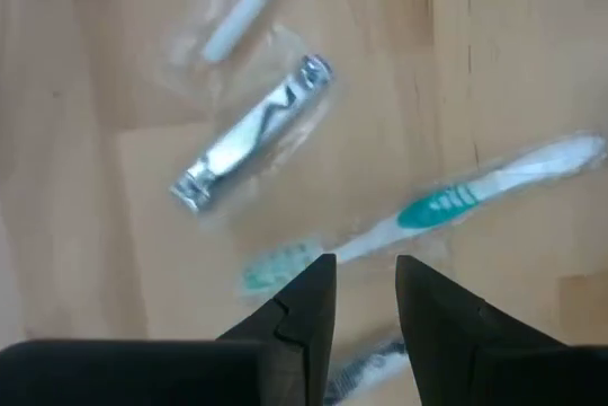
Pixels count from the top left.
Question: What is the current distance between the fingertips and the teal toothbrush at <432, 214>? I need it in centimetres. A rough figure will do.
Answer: 5

